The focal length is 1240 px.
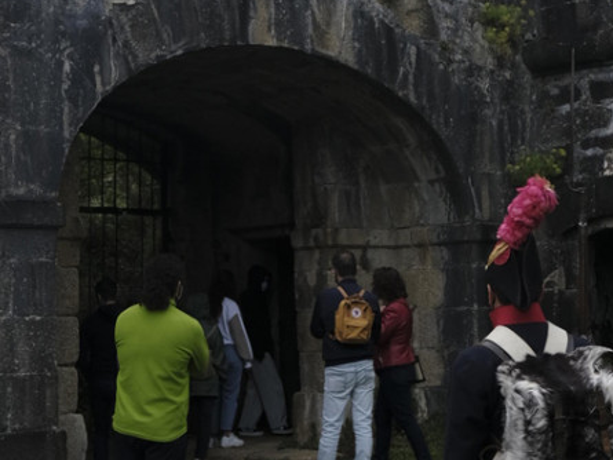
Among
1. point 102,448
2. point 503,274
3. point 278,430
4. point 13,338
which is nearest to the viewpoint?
point 503,274

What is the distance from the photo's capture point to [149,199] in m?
12.9

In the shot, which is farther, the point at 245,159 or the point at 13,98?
the point at 245,159

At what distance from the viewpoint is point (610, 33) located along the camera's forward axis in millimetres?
9024

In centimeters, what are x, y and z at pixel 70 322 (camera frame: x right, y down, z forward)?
(-146, 58, 776)

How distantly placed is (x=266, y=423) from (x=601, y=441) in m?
7.56

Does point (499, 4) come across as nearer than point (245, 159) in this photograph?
Yes

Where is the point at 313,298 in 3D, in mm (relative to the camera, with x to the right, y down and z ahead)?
(55, 536, 9764)

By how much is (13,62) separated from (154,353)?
7.16ft

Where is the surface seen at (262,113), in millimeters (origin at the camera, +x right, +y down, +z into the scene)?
(-344, -910, 9782)

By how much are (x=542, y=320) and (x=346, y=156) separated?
19.4ft

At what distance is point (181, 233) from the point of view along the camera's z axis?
37.4 feet

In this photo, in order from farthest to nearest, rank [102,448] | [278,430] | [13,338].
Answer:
[278,430], [102,448], [13,338]

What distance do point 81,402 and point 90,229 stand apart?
81.6 inches

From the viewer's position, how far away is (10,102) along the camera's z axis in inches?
272

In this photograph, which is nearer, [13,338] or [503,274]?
[503,274]

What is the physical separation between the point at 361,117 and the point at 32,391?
11.3 ft

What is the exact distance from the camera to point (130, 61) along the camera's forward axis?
7354mm

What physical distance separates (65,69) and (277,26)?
4.99 ft

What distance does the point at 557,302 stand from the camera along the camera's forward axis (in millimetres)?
9317

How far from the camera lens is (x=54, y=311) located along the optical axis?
701cm

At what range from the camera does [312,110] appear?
30.8ft

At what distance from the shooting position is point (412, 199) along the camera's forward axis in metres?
9.42
